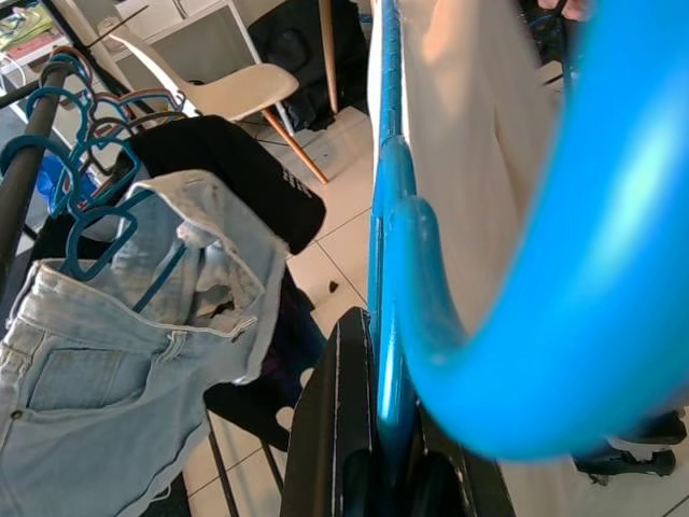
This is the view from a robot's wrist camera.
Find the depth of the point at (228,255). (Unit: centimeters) 45.7 centimeters
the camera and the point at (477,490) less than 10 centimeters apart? Yes
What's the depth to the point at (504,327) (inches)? 2.1 inches
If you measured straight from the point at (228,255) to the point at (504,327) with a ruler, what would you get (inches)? 16.8 inches
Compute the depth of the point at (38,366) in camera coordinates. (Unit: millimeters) 304 millimeters
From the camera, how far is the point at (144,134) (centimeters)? 53.9 centimeters
